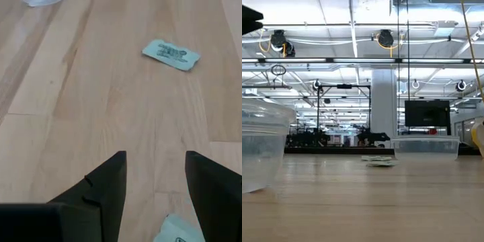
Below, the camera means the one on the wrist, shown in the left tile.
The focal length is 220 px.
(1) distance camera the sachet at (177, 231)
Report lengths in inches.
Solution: Looking through the camera, the sachet at (177, 231) is about 5.6 in away.
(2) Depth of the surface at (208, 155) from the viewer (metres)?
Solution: The estimated depth of the surface at (208, 155) from the camera is 0.173 m.
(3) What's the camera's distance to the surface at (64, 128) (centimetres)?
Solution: From the viewpoint of this photo, the surface at (64, 128) is 19.8 cm away.
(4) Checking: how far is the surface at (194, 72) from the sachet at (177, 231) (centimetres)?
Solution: Measured point to point, the surface at (194, 72) and the sachet at (177, 231) are 16.0 cm apart.
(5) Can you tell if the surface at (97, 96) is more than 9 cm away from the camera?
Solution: Yes
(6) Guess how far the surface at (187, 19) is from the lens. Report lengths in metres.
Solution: The estimated depth of the surface at (187, 19) from the camera is 0.288 m.
